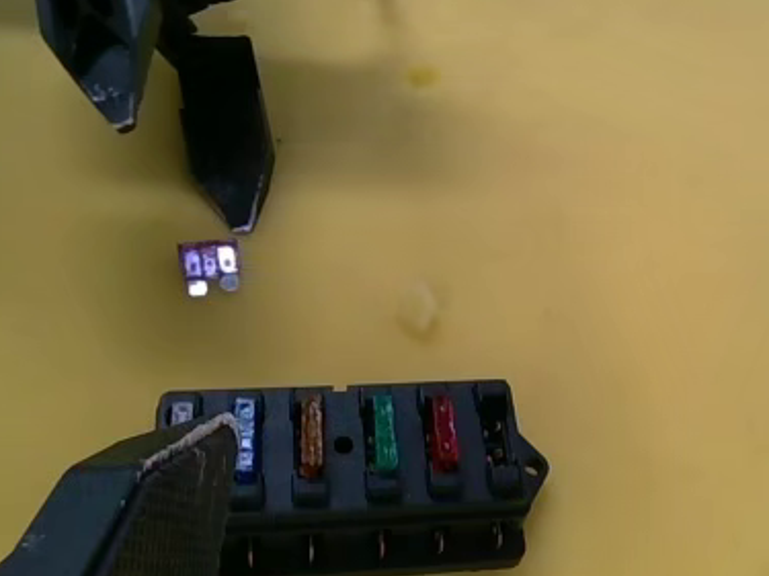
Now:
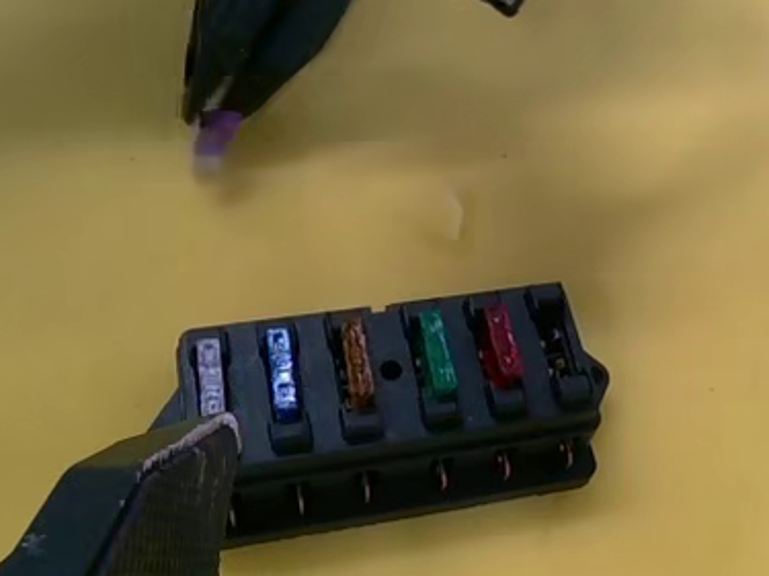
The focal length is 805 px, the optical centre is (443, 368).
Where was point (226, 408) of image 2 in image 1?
hidden
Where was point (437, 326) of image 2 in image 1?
[388, 410]
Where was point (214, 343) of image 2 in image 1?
[188, 406]
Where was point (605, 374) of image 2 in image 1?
[545, 465]
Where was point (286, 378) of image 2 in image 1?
[246, 443]
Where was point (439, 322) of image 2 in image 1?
[390, 406]
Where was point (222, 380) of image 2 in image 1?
hidden
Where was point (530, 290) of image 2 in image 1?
[477, 384]
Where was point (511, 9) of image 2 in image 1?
moved
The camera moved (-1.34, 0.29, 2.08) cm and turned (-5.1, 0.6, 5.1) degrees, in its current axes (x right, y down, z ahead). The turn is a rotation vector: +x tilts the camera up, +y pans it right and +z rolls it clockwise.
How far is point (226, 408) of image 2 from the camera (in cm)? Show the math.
Same point in image 1: hidden, so can't triangulate
Depth by eye: about 17.2 cm
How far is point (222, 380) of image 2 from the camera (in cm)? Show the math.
Same point in image 1: hidden, so can't triangulate
Depth by eye: about 17.5 cm
